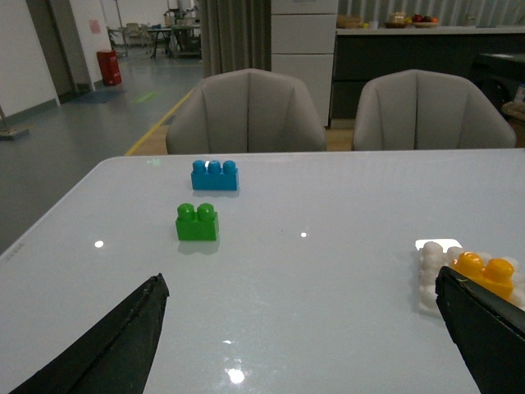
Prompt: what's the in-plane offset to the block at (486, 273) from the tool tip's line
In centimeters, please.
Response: The offset is 26.3 cm right and 20.3 cm down.

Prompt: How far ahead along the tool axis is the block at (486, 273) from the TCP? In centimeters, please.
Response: 21.9 cm along the approach axis.

